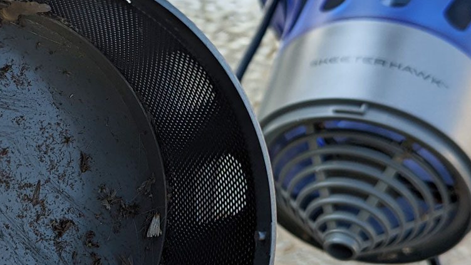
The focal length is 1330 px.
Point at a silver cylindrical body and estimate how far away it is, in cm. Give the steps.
Pixel: (379, 140)
Opposite edges: (321, 27), (438, 254)
Apparent span = sqrt((438 - 321)^2 + (254 - 27)^2) = 255 px
Real span: about 11.9 cm
Depth = focal length * real span / apparent span = 1330 * 11.9 / 255 = 62.1 cm
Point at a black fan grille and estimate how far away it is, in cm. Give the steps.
Pixel: (366, 192)
Opposite edges: (271, 160), (466, 222)
Apparent span = sqrt((466 - 271)^2 + (222 - 160)^2) = 205 px
Real span: about 9.6 cm
Depth = focal length * real span / apparent span = 1330 * 9.6 / 205 = 62.3 cm
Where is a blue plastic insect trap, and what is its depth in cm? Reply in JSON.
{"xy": [406, 44], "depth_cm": 62.6}
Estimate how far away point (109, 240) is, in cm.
57.8
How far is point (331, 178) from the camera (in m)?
0.630
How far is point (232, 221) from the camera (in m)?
0.574
